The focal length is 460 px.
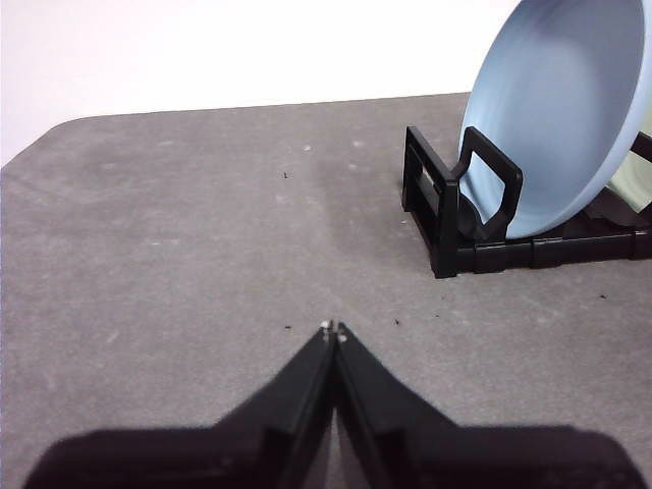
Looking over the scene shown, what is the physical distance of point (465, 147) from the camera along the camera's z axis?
0.406 m

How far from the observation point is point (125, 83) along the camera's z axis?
704 millimetres

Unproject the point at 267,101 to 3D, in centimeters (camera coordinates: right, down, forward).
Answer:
(-10.6, -23.1, 74.2)

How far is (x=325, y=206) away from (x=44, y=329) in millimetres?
250

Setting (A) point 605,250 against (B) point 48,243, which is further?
(B) point 48,243

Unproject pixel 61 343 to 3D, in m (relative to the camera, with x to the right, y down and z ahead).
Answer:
(-0.178, 0.065, 0.305)

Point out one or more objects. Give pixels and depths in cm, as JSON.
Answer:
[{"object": "blue plate", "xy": [559, 113], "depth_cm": 34.8}]

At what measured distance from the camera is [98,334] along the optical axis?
1.017ft

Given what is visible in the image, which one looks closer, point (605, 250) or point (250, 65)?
point (605, 250)

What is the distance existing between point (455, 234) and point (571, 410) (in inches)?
5.25

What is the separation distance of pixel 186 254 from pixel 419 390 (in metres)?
0.225

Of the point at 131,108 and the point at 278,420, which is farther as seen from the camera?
the point at 131,108

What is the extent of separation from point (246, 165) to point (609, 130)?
0.373 meters

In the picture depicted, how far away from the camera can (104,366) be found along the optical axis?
11.29 inches

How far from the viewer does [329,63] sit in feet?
2.371

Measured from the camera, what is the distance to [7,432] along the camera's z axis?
0.249 meters

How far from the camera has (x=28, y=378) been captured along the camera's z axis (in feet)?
0.920

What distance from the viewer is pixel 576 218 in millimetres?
371
